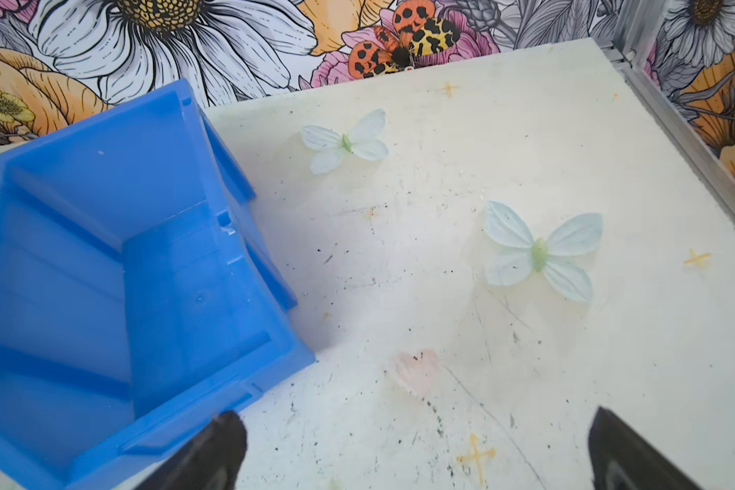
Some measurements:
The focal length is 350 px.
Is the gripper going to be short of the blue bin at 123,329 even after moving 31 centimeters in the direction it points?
no
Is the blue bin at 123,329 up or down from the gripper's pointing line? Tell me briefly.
Shift down.
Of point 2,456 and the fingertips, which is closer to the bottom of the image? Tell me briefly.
Point 2,456 is nearer the bottom of the image than the fingertips.
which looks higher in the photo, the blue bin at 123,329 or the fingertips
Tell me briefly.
The blue bin at 123,329 is higher in the photo.
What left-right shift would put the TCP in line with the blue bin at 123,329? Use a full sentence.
Taken left-right from the claw, the blue bin at 123,329 is located 24.4 centimeters to the left.
